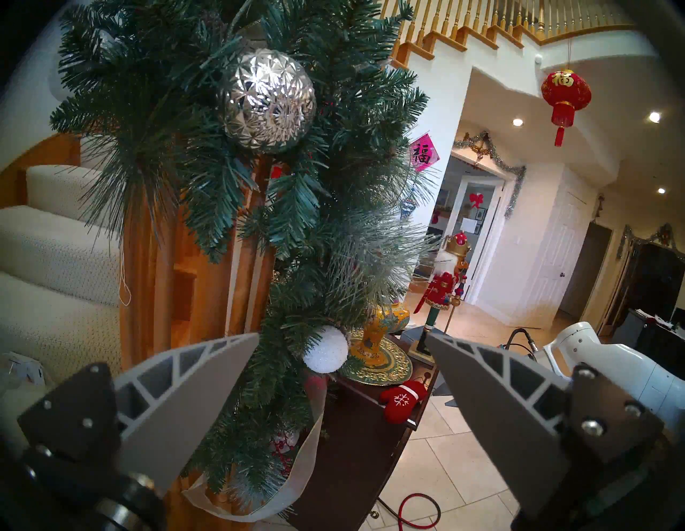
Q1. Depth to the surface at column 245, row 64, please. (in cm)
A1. Approximately 15.4 centimeters.

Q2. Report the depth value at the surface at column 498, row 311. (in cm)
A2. Approximately 366.7 centimeters.

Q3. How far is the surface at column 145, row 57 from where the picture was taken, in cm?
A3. Approximately 13.7 centimeters.

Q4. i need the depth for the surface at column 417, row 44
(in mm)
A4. Approximately 1680 millimeters.

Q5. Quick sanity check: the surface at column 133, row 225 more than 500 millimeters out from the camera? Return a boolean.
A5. False

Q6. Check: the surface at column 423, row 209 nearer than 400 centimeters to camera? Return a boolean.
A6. True

